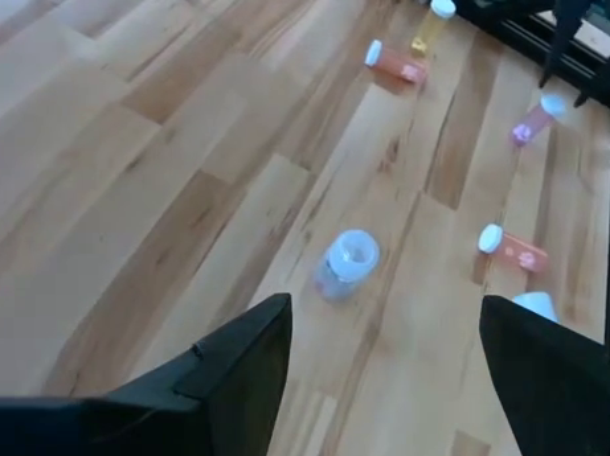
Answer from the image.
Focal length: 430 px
[request] When painting this scene from back to front, would the slim translucent orange bottle @ (x=384, y=58) be painted after the small white bottle @ (x=348, y=263)?
[reply] no
[request] Scanning the photo from left to right, which object comes up first: the cap @ (x=492, y=231) or the small white bottle @ (x=348, y=263)?
[reply] the small white bottle
[request] Counting pixel rows from the top of the image, which of the cap @ (x=492, y=231) or the slim translucent orange bottle @ (x=384, y=58) has the lower row index?
[reply] the slim translucent orange bottle
[request] Suppose a robot labels objects in order along a horizontal pass, and the slim translucent orange bottle @ (x=384, y=58) gets a later label than the cap @ (x=492, y=231). Did it start at the right or left?
[reply] right
[request] If both were the same real size, which would look bigger in the photo: the small white bottle @ (x=348, y=263) or the slim translucent orange bottle @ (x=384, y=58)?
[reply] the small white bottle
